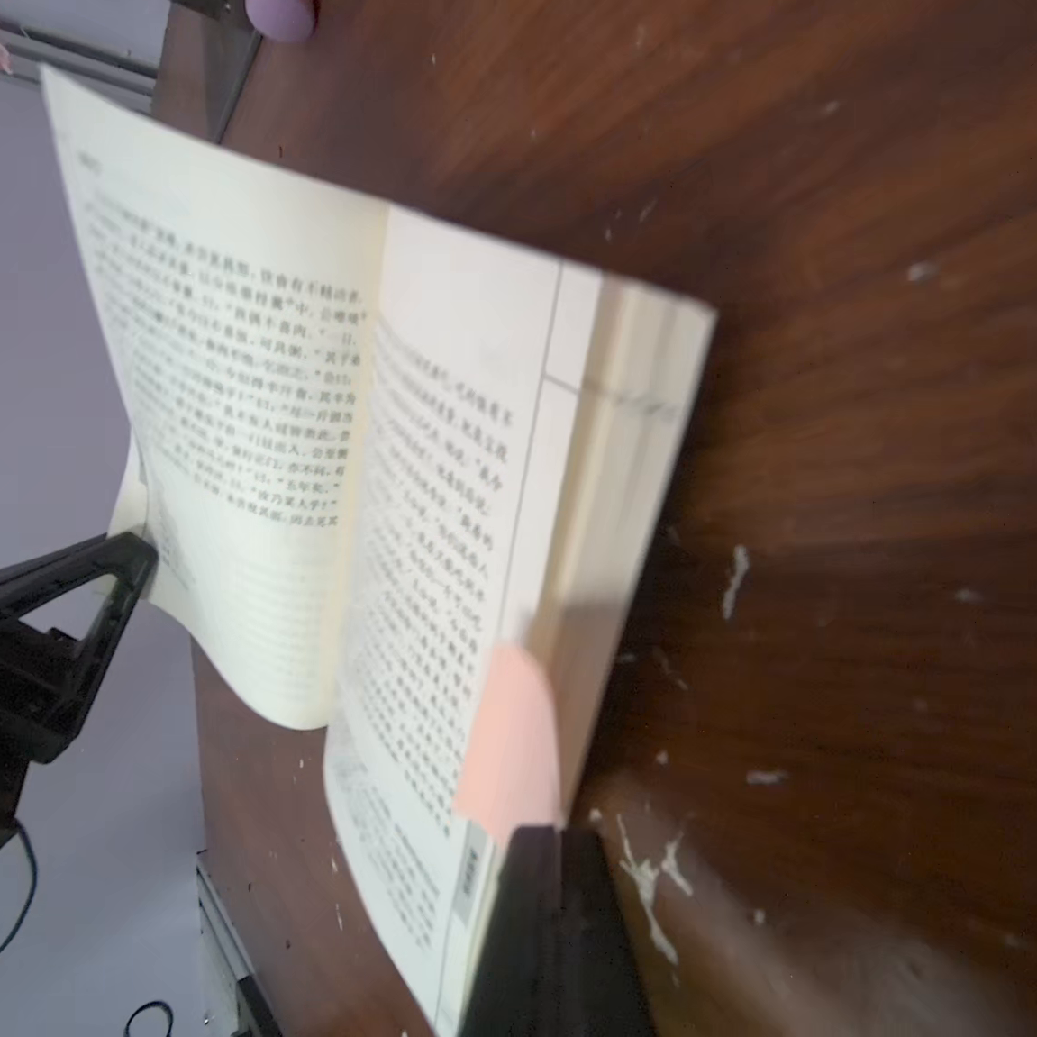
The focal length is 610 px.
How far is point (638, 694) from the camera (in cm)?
12.7
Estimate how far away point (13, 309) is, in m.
0.556
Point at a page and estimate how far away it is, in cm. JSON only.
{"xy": [229, 254], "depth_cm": 16.3}
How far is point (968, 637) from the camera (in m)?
0.081
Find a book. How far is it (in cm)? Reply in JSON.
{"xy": [409, 400], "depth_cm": 15.7}
